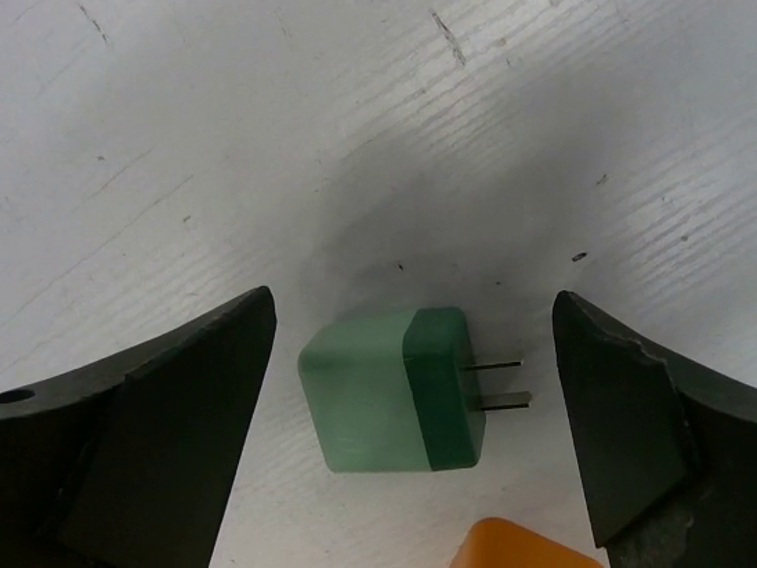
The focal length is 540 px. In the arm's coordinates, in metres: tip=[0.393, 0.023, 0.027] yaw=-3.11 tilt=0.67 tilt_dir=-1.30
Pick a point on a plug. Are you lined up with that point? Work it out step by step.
Plug: pixel (397, 402)
Spot straight below the gripper: (422, 289)
Offset right in the picture ≈ -0.002 m
Offset up in the picture ≈ -0.023 m
Picture right, in the arm's axes = (cos(yaw), sin(yaw)) = (cos(-3.11), sin(-3.11)) = (-1.000, -0.032)
Picture up, in the arm's axes = (-sin(yaw), cos(yaw)) = (0.032, -1.000)
Move = offset right * picture right + offset up * picture up = -0.002 * (-1.000, -0.032) + (-0.023) * (0.032, -1.000) = (0.001, 0.023) m
Goal = tip + move = (0.393, 0.023) + (0.001, 0.023) = (0.394, 0.046) m
Distance to move = sqrt(0.001^2 + 0.023^2) = 0.023 m
Lined up (within 0.02 m)? 0.023 >= 0.02, so no
